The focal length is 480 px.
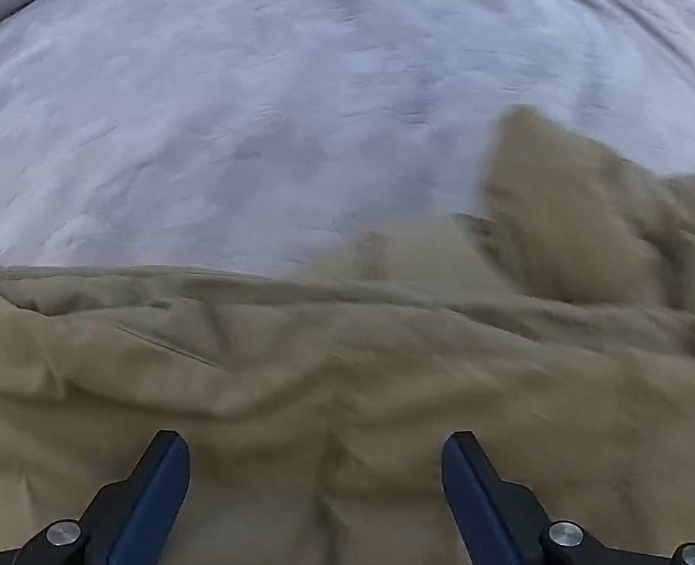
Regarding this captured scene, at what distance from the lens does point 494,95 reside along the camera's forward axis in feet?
1.080

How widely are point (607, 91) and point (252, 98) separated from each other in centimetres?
31.6

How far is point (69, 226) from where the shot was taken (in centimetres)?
23.5

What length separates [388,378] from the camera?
0.445ft

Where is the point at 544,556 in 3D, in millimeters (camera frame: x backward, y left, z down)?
(-68, -35, 47)

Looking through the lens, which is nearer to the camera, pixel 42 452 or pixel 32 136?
pixel 42 452

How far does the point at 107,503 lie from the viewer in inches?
2.94

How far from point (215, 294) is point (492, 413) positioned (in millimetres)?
93

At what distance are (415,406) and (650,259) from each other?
0.515 feet

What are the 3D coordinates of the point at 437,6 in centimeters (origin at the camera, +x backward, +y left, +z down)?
(-39.2, -8.8, -26.0)

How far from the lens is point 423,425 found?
0.466 feet

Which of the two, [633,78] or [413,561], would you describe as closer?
[413,561]

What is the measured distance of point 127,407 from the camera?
112 millimetres

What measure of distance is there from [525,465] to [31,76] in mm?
409

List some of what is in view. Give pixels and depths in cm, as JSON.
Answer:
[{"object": "bed", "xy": [155, 97], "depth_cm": 29.0}, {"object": "tan puffer jacket", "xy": [386, 421], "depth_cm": 14.0}]

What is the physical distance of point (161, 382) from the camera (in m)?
0.114

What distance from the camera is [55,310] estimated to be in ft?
0.375

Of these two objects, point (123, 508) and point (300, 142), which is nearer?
point (123, 508)
